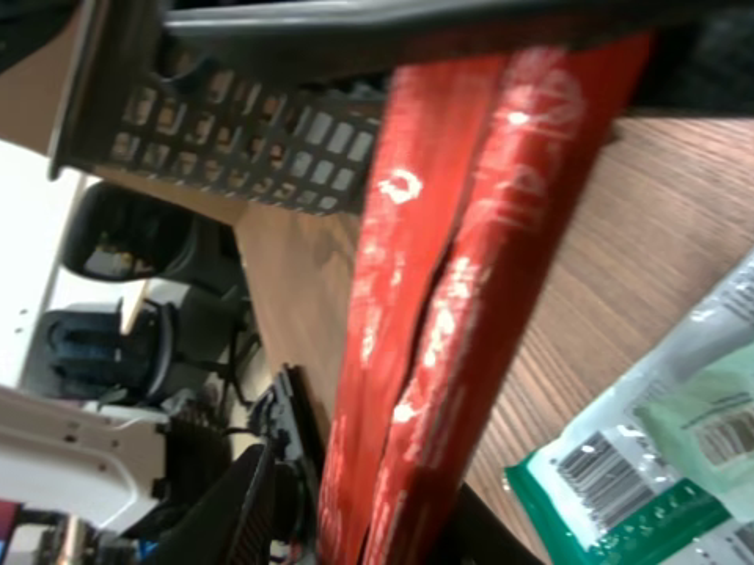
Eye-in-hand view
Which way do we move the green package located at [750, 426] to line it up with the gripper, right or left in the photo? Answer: left
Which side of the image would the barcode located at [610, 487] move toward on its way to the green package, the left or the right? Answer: right
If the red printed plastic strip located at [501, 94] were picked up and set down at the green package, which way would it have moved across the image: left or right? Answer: right
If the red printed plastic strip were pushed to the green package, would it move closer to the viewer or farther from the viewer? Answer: farther
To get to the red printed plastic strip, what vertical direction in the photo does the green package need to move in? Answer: up
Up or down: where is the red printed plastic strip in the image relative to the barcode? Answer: up
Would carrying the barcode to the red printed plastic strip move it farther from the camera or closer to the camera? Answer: closer
